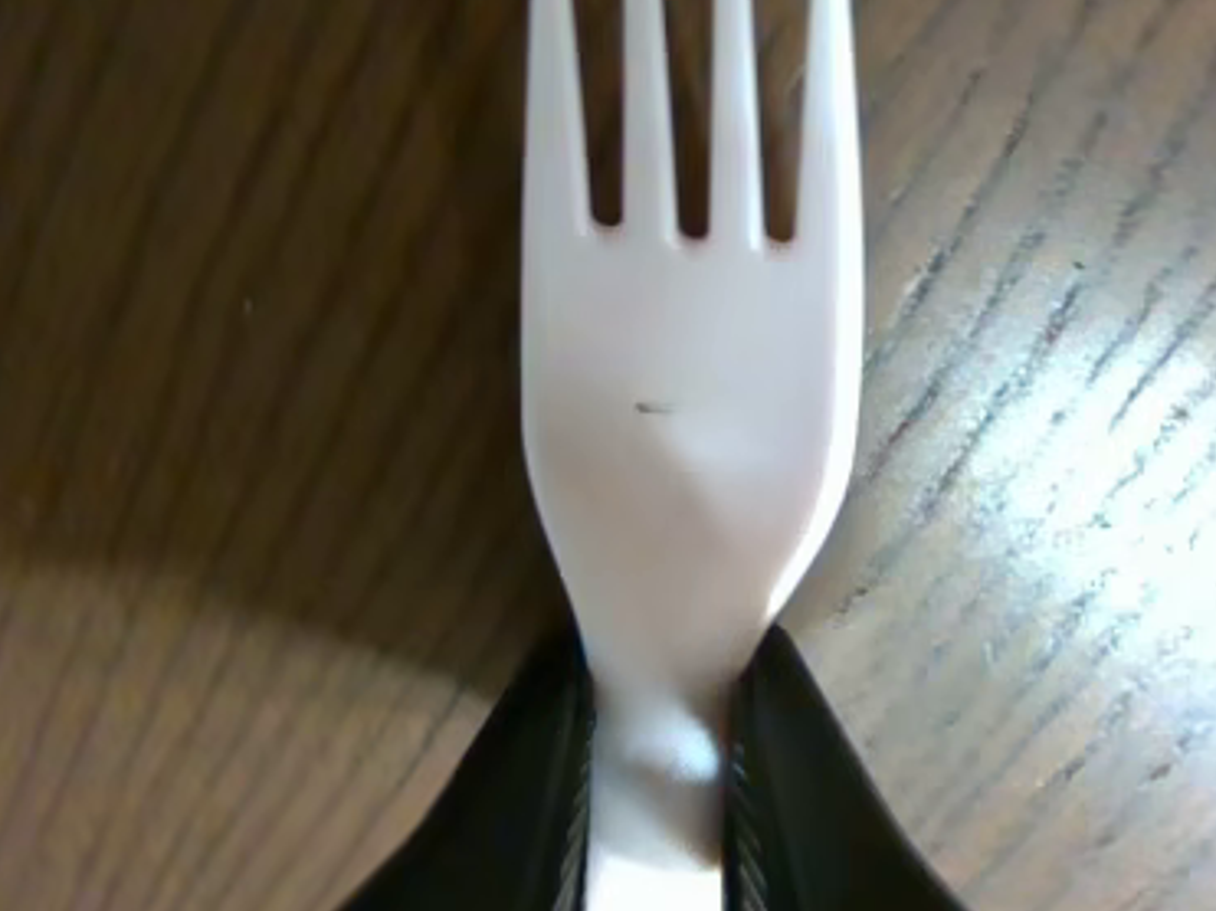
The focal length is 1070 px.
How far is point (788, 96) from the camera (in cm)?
7.5
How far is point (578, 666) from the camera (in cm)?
8.7
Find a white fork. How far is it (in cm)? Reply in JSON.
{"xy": [689, 339], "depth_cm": 7.8}
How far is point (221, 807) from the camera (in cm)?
10.2
